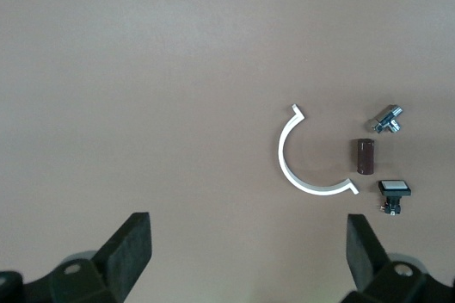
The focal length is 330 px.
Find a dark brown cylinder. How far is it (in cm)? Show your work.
Location: (365, 168)
Edges: (365, 139), (365, 174)
Size in the image = 174 - 139 = 35 px
Physical size ≈ 6.4 cm
Depth = focal length × physical size / size in the image = 330 × 6.4 / 35 = 60.3 cm
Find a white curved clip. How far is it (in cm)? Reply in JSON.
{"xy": [347, 184], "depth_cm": 60.9}
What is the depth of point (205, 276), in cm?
67.8
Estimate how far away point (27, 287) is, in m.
0.104
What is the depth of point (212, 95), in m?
0.618
